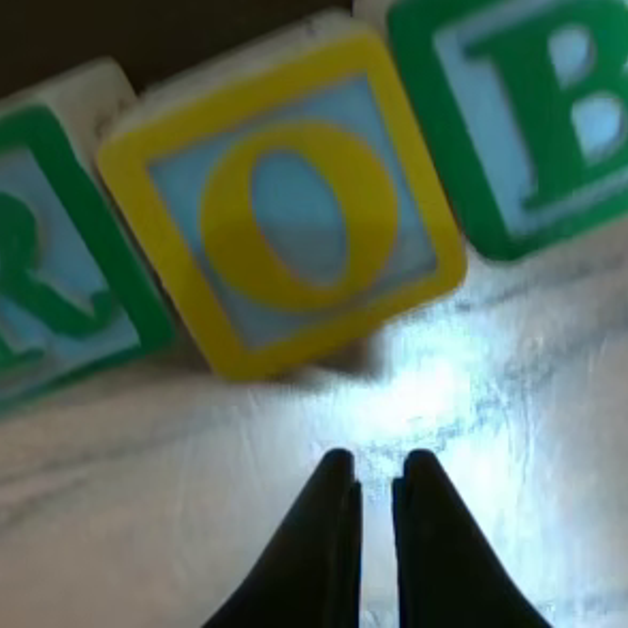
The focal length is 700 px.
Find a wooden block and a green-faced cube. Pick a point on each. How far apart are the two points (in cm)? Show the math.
Wooden block: pixel (270, 178), depth ~ 6.7 cm
Green-faced cube: pixel (554, 37), depth ~ 6.6 cm
Difference in the image plane ~ 3.0 cm
Depth difference = 6.7 - 6.6 = 0.1 cm
Total distance = sqrt(difference in the image plane**2 + depth difference**2) = sqrt(3.0**2 + 0.1**2) = 3.0 cm
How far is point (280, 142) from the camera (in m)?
0.07
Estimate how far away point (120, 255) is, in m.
0.07
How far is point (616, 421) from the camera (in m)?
0.12
